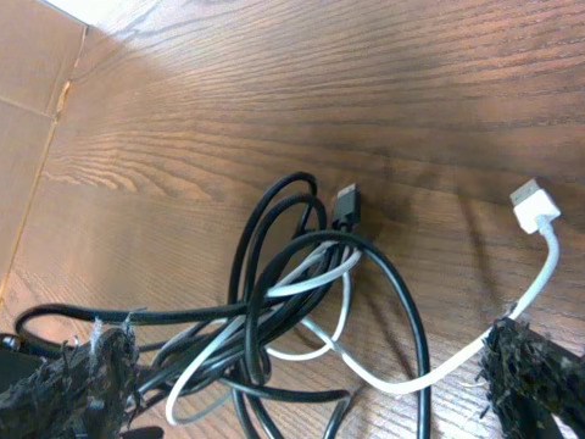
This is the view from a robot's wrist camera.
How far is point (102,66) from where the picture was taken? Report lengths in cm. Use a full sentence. The depth of point (102,66) is 69.5 cm.
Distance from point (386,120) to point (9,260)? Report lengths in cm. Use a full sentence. Going straight from point (9,260) to point (386,120) covers 87.4 cm.
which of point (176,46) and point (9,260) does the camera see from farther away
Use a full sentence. Comparing point (9,260) and point (176,46), the more distant object is point (9,260).
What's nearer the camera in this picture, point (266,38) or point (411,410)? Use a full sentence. The nearer to the camera, of point (266,38) and point (411,410), is point (411,410).
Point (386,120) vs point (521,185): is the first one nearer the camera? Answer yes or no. No.
